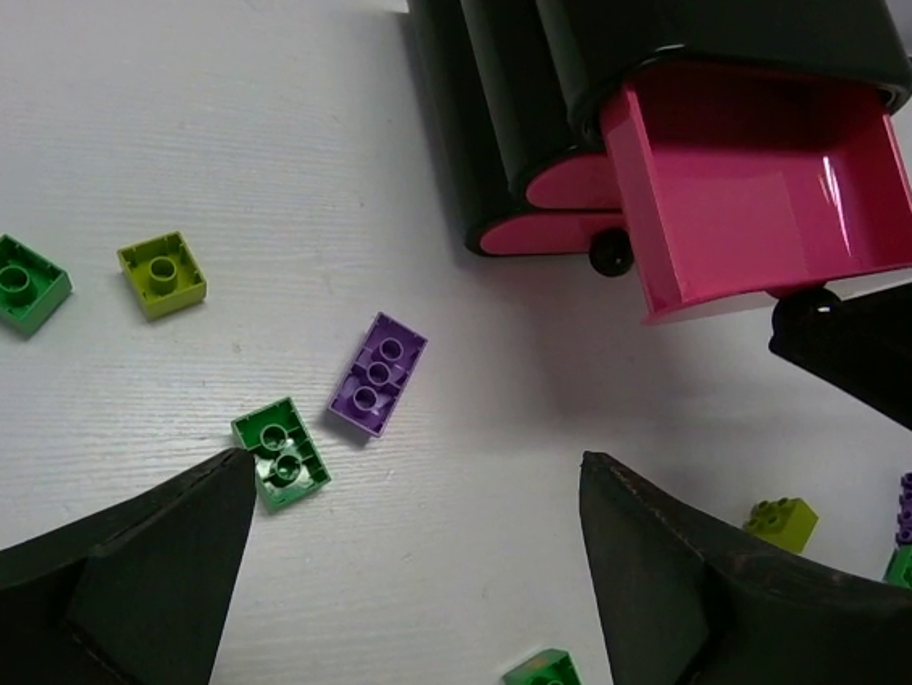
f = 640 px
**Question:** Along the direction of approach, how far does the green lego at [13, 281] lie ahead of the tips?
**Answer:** 0.145 m.

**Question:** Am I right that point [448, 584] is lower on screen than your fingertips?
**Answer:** Yes.

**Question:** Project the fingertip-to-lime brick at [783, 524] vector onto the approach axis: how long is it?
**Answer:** 0.112 m.

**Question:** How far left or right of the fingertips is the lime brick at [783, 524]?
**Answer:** Right: 0.228 m.

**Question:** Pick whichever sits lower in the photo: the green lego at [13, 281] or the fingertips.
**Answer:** The fingertips.

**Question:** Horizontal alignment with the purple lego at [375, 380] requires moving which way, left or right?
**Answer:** Left.

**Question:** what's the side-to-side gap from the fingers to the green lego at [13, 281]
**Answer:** Left: 0.195 m.

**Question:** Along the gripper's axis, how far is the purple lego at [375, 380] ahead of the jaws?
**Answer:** 0.148 m.

